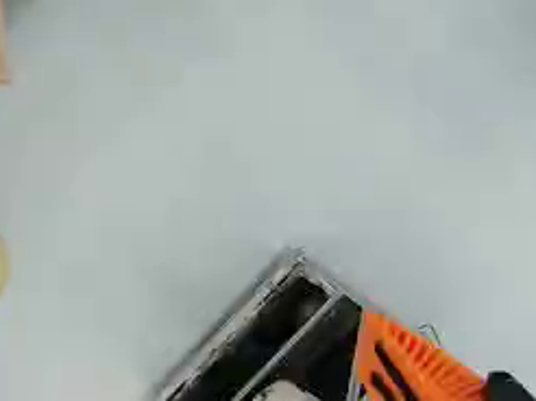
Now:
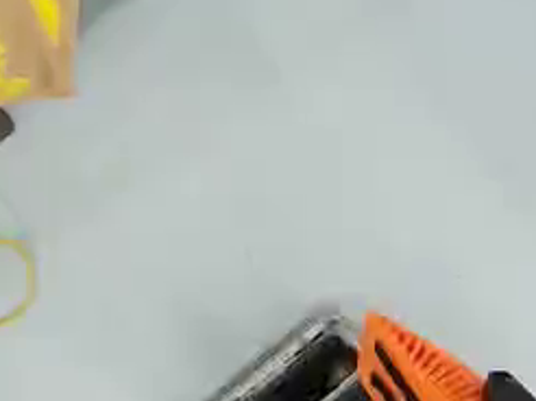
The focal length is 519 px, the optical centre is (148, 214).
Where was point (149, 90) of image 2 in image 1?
[93, 59]
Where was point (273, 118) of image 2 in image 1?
[219, 74]
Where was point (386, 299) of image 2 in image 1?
[343, 235]
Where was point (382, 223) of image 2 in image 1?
[333, 163]
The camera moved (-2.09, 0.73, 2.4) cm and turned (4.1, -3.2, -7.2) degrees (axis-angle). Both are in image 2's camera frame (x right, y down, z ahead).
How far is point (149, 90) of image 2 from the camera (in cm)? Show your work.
Same point in image 1: (93, 59)
Lens distortion: small
With the camera's turn undone = (93, 59) rotated by (-4.1, 3.2, 7.2) degrees = (140, 95)
Parallax in x = 140 - 149 = -9 px, too small to triangulate
Depth ≈ 113.0 cm
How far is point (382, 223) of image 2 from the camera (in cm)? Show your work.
Same point in image 1: (333, 163)
Lens distortion: small
With the camera's turn undone = (333, 163) rotated by (-4.1, 3.2, 7.2) degrees = (368, 225)
Parallax in x = 368 - 382 = -14 px
Pixels from centre = 368 - 148 = 220 px
Depth = (focal length * move right - pixels from centre * move ahead) / parallax = (519 * (-2.09) - 220 * 2.4) / (-14) = (-1084.71 - 528) / (-14) = -1612.71 / (-14) = 115.2 cm
